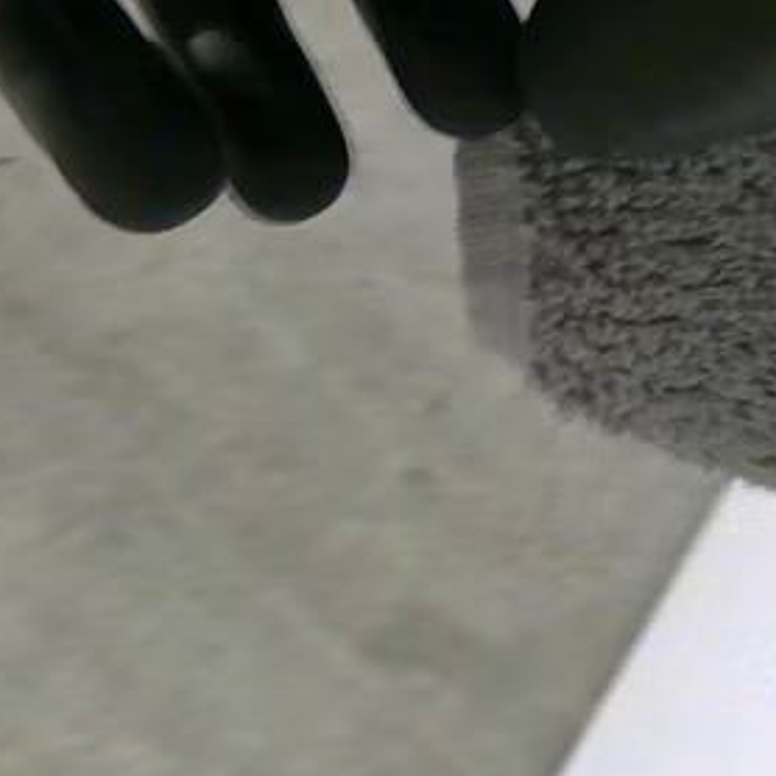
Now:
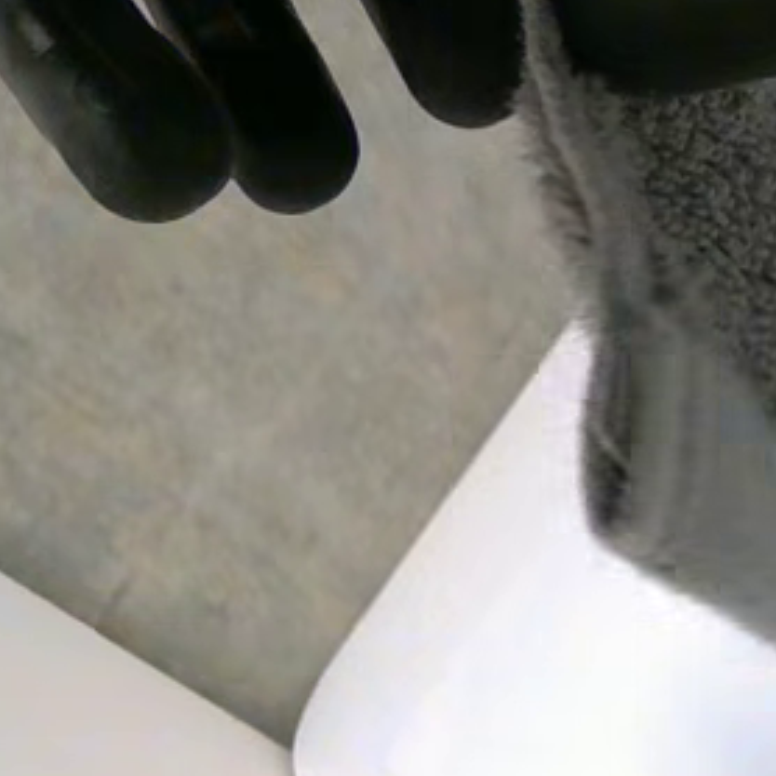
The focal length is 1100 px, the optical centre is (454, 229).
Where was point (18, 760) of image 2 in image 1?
out of view
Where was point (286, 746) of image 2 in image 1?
out of view
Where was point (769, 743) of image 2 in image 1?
out of view
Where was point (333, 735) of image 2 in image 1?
out of view
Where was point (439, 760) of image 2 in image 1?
out of view
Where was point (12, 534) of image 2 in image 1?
out of view
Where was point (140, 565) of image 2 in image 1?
out of view
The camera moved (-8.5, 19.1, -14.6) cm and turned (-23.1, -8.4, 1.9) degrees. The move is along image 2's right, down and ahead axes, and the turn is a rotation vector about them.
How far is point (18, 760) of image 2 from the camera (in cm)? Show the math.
Match in image 1: out of view, so can't triangulate
Depth by eye ≈ 50.1 cm
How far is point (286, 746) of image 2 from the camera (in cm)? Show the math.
Match in image 1: out of view, so can't triangulate
Depth by eye ≈ 69.6 cm
